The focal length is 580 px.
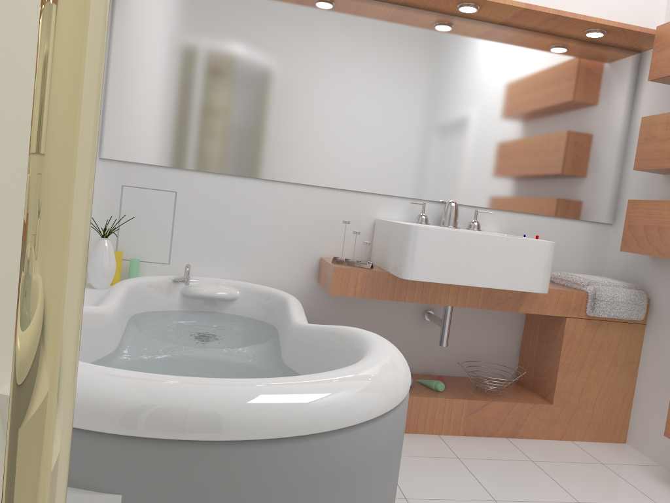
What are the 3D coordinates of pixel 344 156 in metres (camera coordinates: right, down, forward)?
(0.04, -0.45, 2.75)

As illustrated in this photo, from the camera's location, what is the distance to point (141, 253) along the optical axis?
104 inches

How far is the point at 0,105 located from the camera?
0.60ft

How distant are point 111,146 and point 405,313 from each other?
5.19 ft

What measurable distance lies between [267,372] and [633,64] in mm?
2496

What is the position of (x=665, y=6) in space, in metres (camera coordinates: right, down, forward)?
(1.61, -1.20, 2.83)

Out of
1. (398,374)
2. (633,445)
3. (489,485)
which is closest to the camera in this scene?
(398,374)

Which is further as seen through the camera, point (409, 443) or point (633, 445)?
point (633, 445)

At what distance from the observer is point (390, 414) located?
1.15 meters

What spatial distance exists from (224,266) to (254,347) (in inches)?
29.2

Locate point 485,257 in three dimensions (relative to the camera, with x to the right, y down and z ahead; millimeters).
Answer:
(612, 23, 2354)

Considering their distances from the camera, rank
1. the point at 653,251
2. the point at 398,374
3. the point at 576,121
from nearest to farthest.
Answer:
the point at 398,374
the point at 653,251
the point at 576,121

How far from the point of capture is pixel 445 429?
2.61 metres

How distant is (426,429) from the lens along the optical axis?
2590mm

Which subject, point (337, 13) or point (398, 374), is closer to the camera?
point (398, 374)

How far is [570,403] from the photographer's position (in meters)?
2.71

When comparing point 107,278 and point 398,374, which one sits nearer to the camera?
point 398,374

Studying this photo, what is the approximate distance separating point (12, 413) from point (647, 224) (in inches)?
111

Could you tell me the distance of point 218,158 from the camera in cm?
264

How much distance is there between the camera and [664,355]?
2613 mm

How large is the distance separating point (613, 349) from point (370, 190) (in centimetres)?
136

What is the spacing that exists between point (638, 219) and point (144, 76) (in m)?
2.30

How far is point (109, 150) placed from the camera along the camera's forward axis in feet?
8.38
